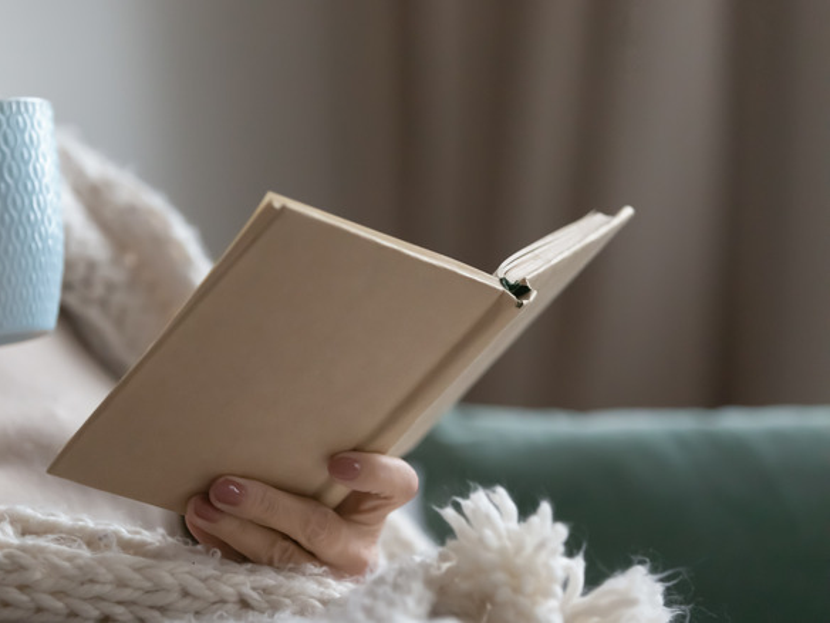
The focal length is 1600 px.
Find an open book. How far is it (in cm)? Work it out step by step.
Location: (313, 356)
Edge pixels: (49, 471), (633, 211)
Apparent span = √((633 − 49)² + (471 − 211)²) = 639 px
Real span ≈ 27.2 cm
Depth = focal length × real span ÷ apparent span = 1600 × 27.2 ÷ 639 = 68.1 cm
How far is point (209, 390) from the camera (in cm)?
67.8
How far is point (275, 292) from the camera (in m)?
0.642
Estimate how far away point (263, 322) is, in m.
0.655
